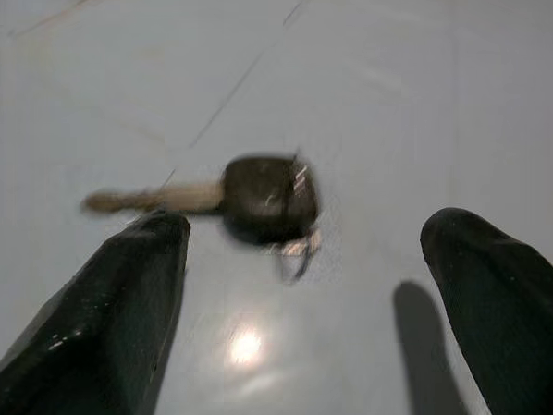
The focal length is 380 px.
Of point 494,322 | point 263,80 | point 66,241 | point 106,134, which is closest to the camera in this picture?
point 494,322

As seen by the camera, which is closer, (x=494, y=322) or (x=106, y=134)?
(x=494, y=322)

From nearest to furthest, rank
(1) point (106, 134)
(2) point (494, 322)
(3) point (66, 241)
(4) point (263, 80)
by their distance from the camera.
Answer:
1. (2) point (494, 322)
2. (3) point (66, 241)
3. (1) point (106, 134)
4. (4) point (263, 80)

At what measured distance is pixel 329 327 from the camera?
0.346 ft

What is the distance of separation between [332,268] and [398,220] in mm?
34

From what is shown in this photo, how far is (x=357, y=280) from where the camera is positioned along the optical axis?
0.383 feet

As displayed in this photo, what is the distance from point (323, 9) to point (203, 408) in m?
0.239

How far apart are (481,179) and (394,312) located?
8.0 cm

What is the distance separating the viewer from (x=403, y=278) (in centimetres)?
11.9

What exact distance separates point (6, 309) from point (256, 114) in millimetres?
111

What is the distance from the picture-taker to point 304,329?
104 millimetres

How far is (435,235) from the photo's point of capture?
0.306 feet

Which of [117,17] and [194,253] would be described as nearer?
[194,253]

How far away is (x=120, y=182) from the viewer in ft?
0.416

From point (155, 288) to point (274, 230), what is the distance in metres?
0.047

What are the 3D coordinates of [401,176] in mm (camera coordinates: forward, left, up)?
(150, -50, 13)

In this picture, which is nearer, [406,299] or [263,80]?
[406,299]

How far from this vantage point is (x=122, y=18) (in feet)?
0.656

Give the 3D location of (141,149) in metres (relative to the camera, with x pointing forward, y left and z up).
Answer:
(0.138, 0.050, 0.021)

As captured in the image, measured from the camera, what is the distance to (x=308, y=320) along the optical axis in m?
0.106

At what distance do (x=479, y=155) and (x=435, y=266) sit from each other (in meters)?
0.096

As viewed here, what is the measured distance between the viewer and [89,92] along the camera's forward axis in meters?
0.156

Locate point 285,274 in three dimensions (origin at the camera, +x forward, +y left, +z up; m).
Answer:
(0.114, -0.003, -0.020)
